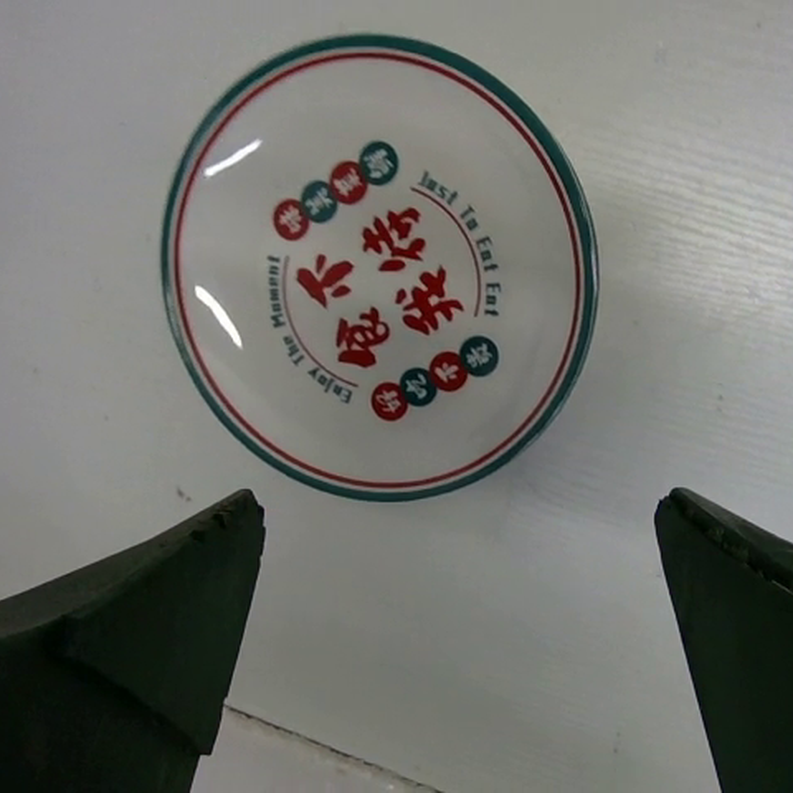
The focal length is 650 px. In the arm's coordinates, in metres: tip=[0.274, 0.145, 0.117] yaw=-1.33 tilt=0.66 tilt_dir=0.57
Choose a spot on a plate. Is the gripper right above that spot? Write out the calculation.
Plate: at (379, 255)
Where the gripper would land: (526, 403)
Error right in the image: about -0.059 m
Error up in the image: about 0.057 m
Image right, in the arm's axes = (cos(yaw), sin(yaw)) = (cos(-1.33), sin(-1.33)) = (0.238, -0.971)
Image up, in the arm's axes = (-sin(yaw), cos(yaw)) = (0.971, 0.238)
Move = error right * image right + error up * image up = -0.059 * (0.238, -0.971) + 0.057 * (0.971, 0.238) = (0.041, 0.071) m
Target = tip + move = (0.274, 0.145) + (0.041, 0.071) = (0.315, 0.216) m
Distance to move = sqrt(0.041^2 + 0.071^2) = 0.082 m
Lined up (within 0.02 m)? 0.082 >= 0.02, so no
